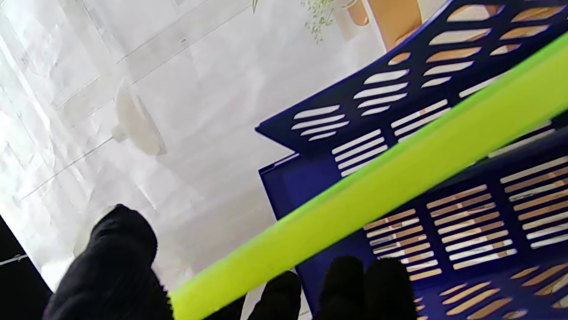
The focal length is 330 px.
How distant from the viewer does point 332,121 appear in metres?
0.26

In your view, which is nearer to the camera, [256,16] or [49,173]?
[256,16]

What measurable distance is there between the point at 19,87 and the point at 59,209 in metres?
0.27

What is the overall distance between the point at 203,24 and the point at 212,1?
0.04 metres

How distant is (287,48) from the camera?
22.23 inches

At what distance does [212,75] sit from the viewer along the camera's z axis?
22.81 inches

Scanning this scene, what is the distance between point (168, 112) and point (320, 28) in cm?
29.7

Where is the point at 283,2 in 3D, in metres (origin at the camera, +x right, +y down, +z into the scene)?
(-0.004, -0.248, 0.550)

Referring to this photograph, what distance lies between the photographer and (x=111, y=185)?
636 mm

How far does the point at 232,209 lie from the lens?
2.072ft

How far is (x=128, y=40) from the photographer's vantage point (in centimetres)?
57.6

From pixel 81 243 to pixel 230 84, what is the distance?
1.624ft

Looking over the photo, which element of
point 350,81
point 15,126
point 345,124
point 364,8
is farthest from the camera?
point 15,126

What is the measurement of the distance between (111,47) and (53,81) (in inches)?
5.84

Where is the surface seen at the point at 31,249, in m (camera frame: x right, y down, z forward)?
(-0.636, 0.222, 0.725)

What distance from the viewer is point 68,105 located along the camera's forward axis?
61.3 centimetres

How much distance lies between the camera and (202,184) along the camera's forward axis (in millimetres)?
621

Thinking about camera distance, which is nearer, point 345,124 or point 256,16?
point 345,124

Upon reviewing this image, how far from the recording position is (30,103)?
0.62 meters

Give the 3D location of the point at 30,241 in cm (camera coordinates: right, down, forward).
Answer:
(-62.8, 19.9, 71.7)

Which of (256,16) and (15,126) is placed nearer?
(256,16)

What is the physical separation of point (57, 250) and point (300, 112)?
773mm

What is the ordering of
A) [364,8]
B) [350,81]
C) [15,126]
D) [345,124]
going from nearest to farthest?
[350,81]
[345,124]
[364,8]
[15,126]
